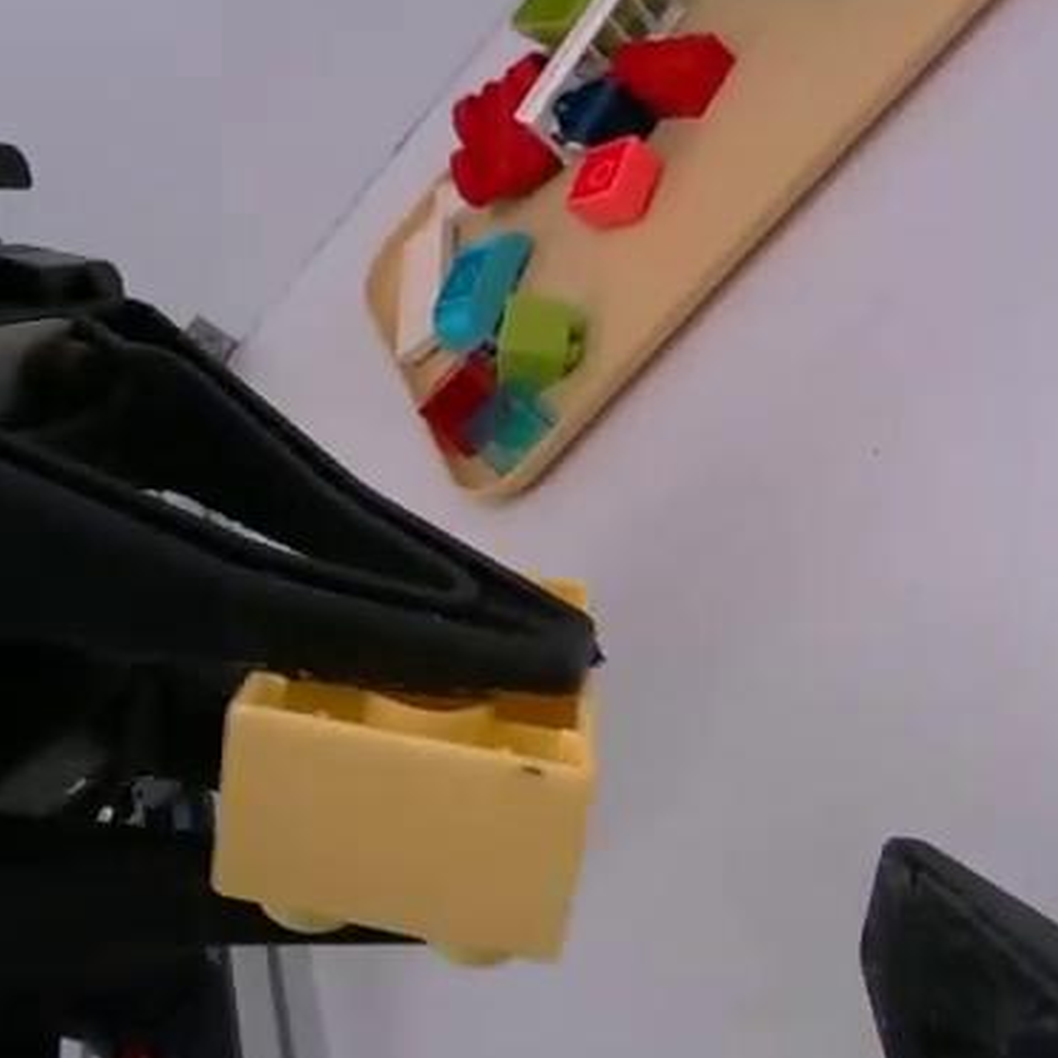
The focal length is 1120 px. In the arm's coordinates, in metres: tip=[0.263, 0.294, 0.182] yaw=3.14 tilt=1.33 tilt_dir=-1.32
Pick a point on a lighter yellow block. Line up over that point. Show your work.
Lighter yellow block: at (376, 811)
Where the gripper would land: (415, 908)
Gap right in the picture: about 0.001 m
Gap up in the picture: about 0.007 m
Picture right, in the arm's axes = (cos(yaw), sin(yaw)) = (cos(3.14), sin(3.14)) = (-1.000, 0.002)
Picture up, in the arm's axes = (-sin(yaw), cos(yaw)) = (-0.002, -1.000)
Move = gap right * picture right + gap up * picture up = 0.001 * (-1.000, 0.002) + 0.007 * (-0.002, -1.000) = (-0.001, -0.007) m
Goal = tip + move = (0.263, 0.294) + (-0.001, -0.007) = (0.262, 0.287) m
Distance to move = sqrt((-0.001)^2 + (-0.007)^2) = 0.007 m
Lined up already (within 0.02 m)? 0.007 < 0.02, so yes
